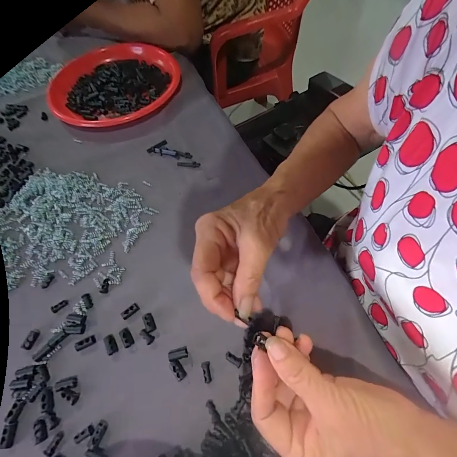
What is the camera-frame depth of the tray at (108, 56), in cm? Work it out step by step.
Edge pixels: (47, 104), (179, 67)
Physical span across the line of sight ~ 24.5 cm
Apparent span = sqrt((179 - 47)**2 + (104 - 67)**2) = 137 px
Focal length ~ 280 px
Depth = focal length * physical span / apparent span = 280 * 24.5 / 137 = 50.1 cm
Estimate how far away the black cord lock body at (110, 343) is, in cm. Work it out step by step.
Edge pixels: (107, 335), (113, 354)
Physical span across the line of sight ~ 2.1 cm
Apparent span = sqrt((113 - 107)**2 + (354 - 335)**2) = 20 px
Depth = focal length * physical span / apparent span = 280 * 2.1 / 20 = 29.4 cm
